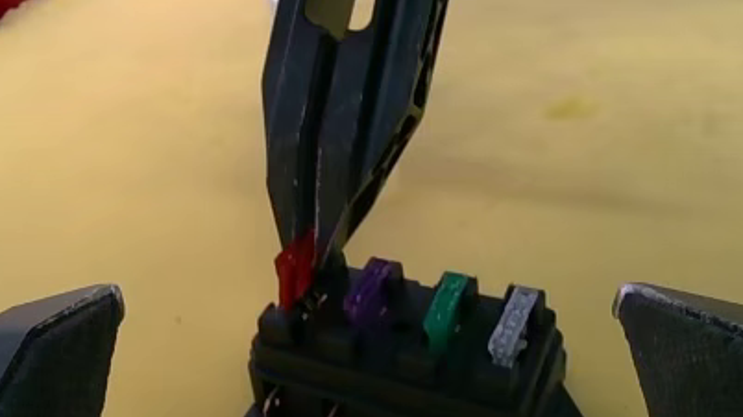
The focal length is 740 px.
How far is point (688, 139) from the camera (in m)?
0.252
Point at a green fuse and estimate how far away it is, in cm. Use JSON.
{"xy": [440, 320], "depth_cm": 15.6}
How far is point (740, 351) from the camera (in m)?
0.076
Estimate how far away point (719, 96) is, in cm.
27.1
